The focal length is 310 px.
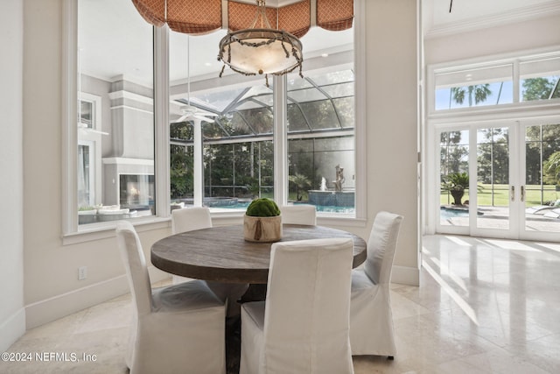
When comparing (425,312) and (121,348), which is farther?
(425,312)

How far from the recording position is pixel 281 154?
421cm

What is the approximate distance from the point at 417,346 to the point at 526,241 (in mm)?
4838

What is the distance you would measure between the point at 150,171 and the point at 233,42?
2007 millimetres

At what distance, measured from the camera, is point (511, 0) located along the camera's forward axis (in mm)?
4930

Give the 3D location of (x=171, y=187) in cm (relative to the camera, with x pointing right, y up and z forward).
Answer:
(-133, 0, 377)

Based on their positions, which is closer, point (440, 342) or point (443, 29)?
point (440, 342)

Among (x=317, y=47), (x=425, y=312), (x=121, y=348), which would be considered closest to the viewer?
(x=121, y=348)

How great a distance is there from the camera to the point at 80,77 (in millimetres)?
2840

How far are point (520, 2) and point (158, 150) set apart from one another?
19.8 ft

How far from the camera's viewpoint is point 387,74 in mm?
3453

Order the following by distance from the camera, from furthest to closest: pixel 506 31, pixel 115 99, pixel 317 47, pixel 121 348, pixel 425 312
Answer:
pixel 506 31
pixel 317 47
pixel 115 99
pixel 425 312
pixel 121 348

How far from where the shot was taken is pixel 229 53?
225 centimetres

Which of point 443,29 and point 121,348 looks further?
point 443,29

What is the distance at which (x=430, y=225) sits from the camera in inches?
247

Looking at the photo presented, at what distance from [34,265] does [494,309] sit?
3.83m

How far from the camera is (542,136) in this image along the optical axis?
213 inches

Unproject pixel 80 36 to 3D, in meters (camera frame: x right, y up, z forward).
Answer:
(-1.83, 1.38, 2.83)

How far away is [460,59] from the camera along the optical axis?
19.0 feet

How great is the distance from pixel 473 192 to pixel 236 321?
549 cm

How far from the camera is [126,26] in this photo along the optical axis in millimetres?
3301

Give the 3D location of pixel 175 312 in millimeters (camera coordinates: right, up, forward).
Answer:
(-567, -679, 1674)

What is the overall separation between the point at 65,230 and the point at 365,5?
3809 millimetres
